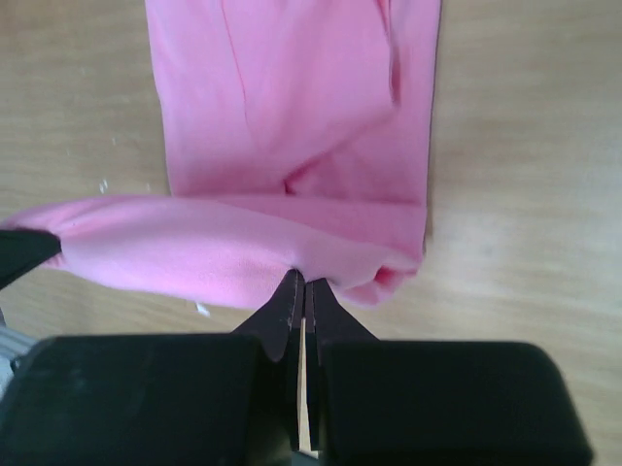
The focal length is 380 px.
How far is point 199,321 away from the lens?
0.40 metres

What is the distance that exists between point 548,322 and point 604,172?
9.9 cm

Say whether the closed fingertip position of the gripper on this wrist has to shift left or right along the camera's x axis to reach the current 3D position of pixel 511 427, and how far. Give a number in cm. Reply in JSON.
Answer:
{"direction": "right", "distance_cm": 1.9}

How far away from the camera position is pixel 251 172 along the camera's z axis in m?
0.30

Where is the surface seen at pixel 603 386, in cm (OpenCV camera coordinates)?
(18.6, 9.9, 24.1)

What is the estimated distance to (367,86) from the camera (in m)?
0.24

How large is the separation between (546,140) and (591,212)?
0.05 metres

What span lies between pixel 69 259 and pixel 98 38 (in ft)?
0.75

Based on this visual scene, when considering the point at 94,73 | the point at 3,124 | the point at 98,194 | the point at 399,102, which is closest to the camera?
the point at 399,102

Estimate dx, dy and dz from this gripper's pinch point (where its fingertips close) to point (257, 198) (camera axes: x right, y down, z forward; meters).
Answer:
(-0.040, -0.044, 0.146)

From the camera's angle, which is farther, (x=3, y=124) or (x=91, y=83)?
(x=3, y=124)

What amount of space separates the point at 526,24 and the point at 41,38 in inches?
17.15

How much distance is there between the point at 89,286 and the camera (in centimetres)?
47.7

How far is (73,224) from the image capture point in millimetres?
221

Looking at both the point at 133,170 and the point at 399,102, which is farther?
the point at 133,170

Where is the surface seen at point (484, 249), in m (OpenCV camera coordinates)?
(0.113, 0.011, 0.248)

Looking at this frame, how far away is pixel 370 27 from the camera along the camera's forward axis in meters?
0.23

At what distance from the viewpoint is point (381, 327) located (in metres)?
0.30

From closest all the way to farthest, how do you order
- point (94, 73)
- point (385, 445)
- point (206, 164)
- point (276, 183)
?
point (385, 445) → point (276, 183) → point (206, 164) → point (94, 73)

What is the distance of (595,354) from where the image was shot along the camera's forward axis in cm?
23.7

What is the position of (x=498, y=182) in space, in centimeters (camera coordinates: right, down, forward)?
(11.4, -3.1, 23.3)

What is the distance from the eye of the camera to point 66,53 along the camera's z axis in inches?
14.57

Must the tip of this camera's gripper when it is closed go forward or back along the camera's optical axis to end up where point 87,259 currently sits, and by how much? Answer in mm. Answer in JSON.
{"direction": "forward", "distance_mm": 69}

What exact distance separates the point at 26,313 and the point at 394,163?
61.7 centimetres

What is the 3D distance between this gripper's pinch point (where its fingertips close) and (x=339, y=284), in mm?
14

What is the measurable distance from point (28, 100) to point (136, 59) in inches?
7.21

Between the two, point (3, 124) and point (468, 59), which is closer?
point (468, 59)
